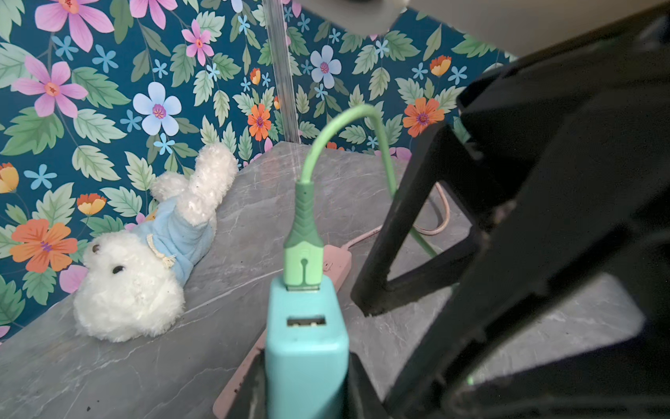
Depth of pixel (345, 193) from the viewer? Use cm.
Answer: 54.4 cm.
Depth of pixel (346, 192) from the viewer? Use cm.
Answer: 54.7 cm.
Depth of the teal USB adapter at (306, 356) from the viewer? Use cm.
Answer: 6.9 cm.
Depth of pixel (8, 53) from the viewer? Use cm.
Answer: 29.6 cm.
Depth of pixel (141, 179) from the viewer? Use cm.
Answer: 45.7 cm.
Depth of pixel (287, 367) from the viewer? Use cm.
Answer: 6.8 cm.
